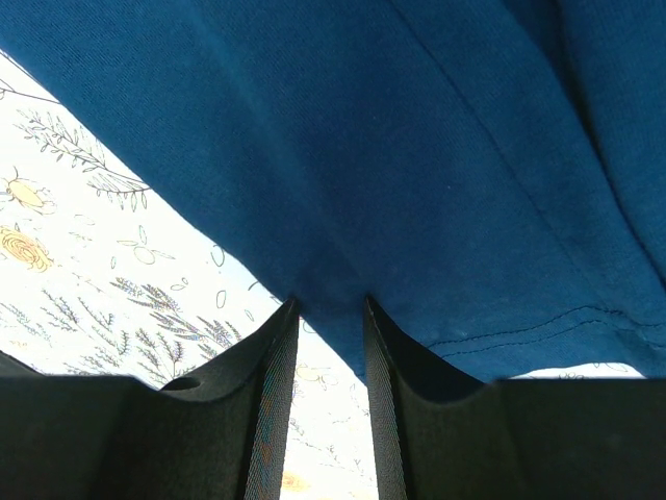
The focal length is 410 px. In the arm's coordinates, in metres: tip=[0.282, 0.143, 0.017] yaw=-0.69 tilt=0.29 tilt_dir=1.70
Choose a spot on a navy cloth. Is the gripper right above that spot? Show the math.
Navy cloth: at (452, 160)
Where the gripper would land: (333, 295)
Gap right in the image ≈ 0.034 m
Gap up in the image ≈ 0.058 m
Image right, in the arm's axes = (cos(yaw), sin(yaw)) = (cos(-0.69), sin(-0.69)) = (0.771, -0.637)
Image up, in the arm's axes = (-sin(yaw), cos(yaw)) = (0.637, 0.771)
Move = gap right × image right + gap up × image up = 0.034 × (0.771, -0.637) + 0.058 × (0.637, 0.771) = (0.063, 0.023) m
Goal = tip + move = (0.282, 0.143) + (0.063, 0.023) = (0.345, 0.166) m
Length of the move = √(0.063² + 0.023²) = 0.067 m
Lined up (within 0.02 m)? 0.067 ≥ 0.02, so no
